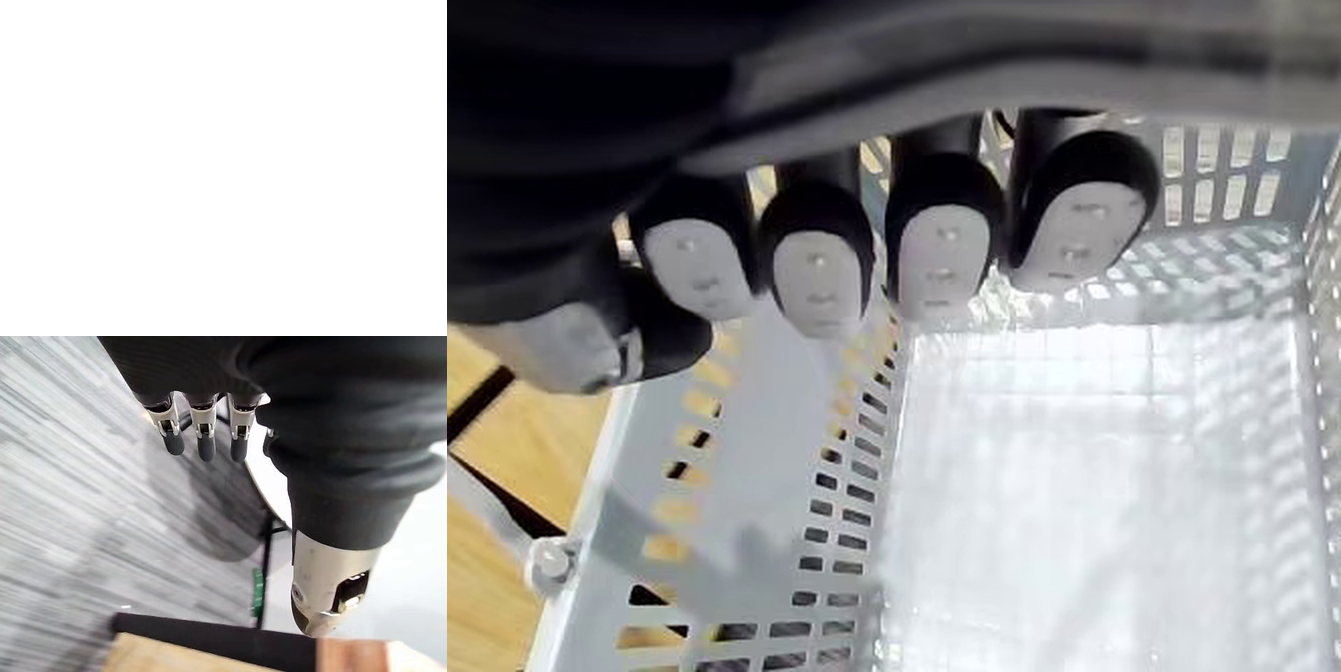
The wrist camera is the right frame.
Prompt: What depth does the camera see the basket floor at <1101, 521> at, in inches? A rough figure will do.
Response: Approx. 12 in

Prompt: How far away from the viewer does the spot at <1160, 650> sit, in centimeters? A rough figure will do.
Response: Approx. 29 cm

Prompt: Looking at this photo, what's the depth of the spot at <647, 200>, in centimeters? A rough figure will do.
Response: Approx. 7 cm

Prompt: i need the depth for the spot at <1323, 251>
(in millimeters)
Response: Approx. 291 mm

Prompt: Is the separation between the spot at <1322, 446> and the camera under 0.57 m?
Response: Yes

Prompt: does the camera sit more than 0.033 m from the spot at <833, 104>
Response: Yes

